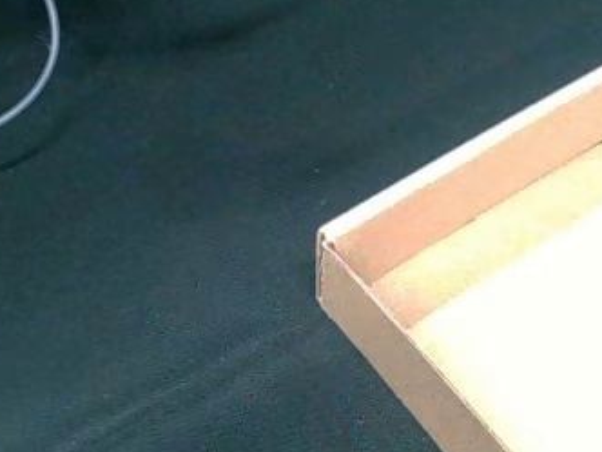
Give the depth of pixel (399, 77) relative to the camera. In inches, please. 12.6
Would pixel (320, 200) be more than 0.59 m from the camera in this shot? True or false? False
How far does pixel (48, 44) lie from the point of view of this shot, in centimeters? 33.0
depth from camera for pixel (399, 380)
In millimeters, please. 222
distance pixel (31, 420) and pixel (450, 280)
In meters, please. 0.151
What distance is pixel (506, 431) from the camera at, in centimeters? 22.5
